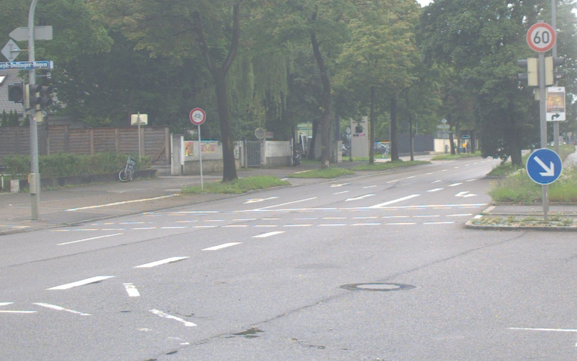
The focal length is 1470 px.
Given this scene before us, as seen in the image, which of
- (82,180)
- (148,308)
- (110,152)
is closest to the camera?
(148,308)

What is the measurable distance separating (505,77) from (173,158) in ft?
59.6

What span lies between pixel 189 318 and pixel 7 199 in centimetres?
3130

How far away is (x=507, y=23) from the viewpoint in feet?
196

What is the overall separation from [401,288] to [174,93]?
56.2 metres

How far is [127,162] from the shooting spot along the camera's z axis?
60565mm

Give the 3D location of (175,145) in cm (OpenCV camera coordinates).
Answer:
(-537, -166, 6975)

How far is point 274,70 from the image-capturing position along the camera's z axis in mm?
76843

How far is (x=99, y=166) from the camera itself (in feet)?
188

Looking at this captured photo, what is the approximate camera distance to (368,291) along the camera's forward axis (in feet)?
48.6

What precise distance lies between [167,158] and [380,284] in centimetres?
5460

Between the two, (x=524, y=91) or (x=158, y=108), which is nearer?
(x=524, y=91)

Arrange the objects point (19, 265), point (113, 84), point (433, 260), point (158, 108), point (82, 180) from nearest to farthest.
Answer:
point (433, 260) < point (19, 265) < point (82, 180) < point (113, 84) < point (158, 108)

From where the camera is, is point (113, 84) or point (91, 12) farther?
point (113, 84)

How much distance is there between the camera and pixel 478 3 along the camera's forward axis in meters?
60.4

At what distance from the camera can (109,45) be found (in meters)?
61.4

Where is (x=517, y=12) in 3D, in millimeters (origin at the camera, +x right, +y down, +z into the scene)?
(9483, -6914, 60945)

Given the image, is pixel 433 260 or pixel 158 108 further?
pixel 158 108

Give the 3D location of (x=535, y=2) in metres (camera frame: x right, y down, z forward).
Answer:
(10.22, -7.30, 61.01)

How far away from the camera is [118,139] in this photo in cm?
7035

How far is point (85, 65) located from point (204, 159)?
7326 mm

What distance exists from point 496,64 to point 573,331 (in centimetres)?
4909

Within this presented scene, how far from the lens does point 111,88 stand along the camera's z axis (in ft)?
230
